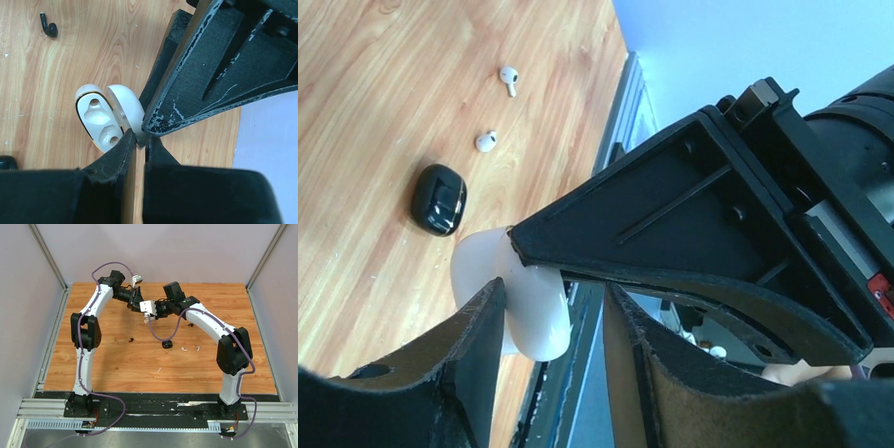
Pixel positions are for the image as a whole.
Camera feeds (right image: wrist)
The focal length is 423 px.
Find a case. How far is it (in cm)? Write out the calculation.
Location: (525, 318)
Opposite edges: (460, 240), (566, 349)
Size in pixels = sqrt((566 - 460)^2 + (349 - 240)^2) = 152 px
Actual size: about 5.9 cm
Distance from the camera = focal length * actual size / size in pixels = 423 * 5.9 / 152 = 16.4 cm
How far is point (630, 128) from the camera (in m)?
0.77
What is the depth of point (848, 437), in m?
0.03
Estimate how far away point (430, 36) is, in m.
0.33
